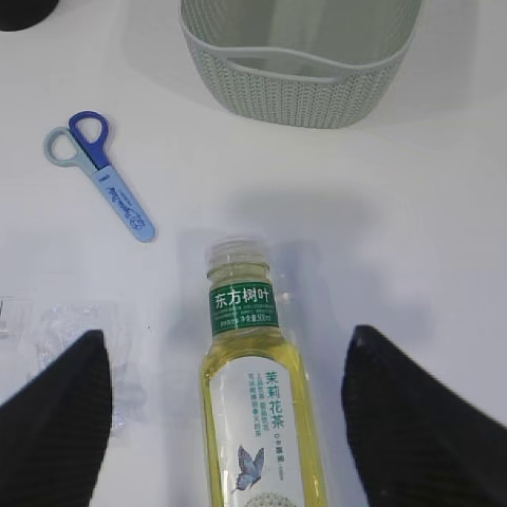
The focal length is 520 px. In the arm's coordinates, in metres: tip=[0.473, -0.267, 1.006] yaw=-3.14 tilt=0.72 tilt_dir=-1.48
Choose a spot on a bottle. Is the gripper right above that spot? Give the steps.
Bottle: pixel (263, 456)
Where the gripper would land: (242, 367)
Gap right in the picture ≈ 0.009 m
Gap up in the picture ≈ -0.043 m
Picture right, in the arm's axes = (cos(yaw), sin(yaw)) = (cos(-3.14), sin(-3.14)) = (-1.000, -0.002)
Picture up, in the arm's axes = (-sin(yaw), cos(yaw)) = (0.002, -1.000)
Move = gap right · picture right + gap up · picture up = 0.009 · (-1.000, -0.002) + (-0.043) · (0.002, -1.000) = (-0.009, 0.043) m
New position = tip + move = (0.473, -0.267) + (-0.009, 0.043) = (0.464, -0.224) m
Distance to move = √((-0.009)² + 0.043²) = 0.044 m
Lined up (within 0.02 m)? 0.044 ≥ 0.02, so no
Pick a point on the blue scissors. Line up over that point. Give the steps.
Blue scissors: pixel (92, 158)
Where the gripper would land: (242, 367)
Gap right in the picture ≈ -0.114 m
Gap up in the picture ≈ 0.159 m
Picture right, in the arm's axes = (cos(yaw), sin(yaw)) = (cos(-3.14), sin(-3.14)) = (-1.000, -0.002)
Picture up, in the arm's axes = (-sin(yaw), cos(yaw)) = (0.002, -1.000)
Move = gap right · picture right + gap up · picture up = -0.114 · (-1.000, -0.002) + 0.159 · (0.002, -1.000) = (0.114, -0.159) m
New position = tip + move = (0.473, -0.267) + (0.114, -0.159) = (0.587, -0.426) m
Distance to move = √(0.114² + (-0.159)²) = 0.196 m
Lined up already (within 0.02 m)? 0.196 ≥ 0.02, so no
